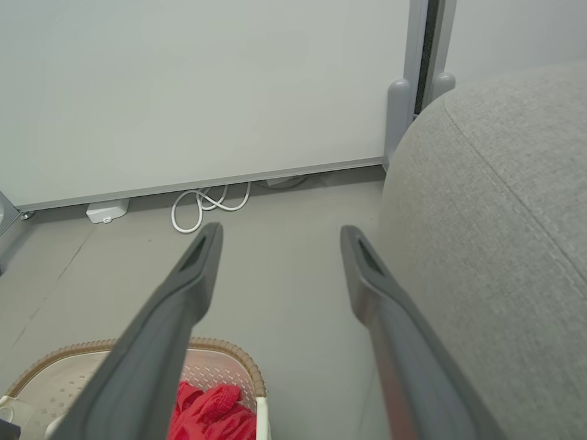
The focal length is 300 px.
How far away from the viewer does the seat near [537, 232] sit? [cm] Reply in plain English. Somewhere near 15.2 cm.
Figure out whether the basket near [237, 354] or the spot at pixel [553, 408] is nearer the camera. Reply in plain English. It's the spot at pixel [553, 408].
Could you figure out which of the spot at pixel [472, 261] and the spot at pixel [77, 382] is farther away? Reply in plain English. I'd go with the spot at pixel [77, 382].
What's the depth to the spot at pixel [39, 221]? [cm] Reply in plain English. The depth is 79.2 cm.
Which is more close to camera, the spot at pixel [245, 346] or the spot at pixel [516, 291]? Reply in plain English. It's the spot at pixel [516, 291].
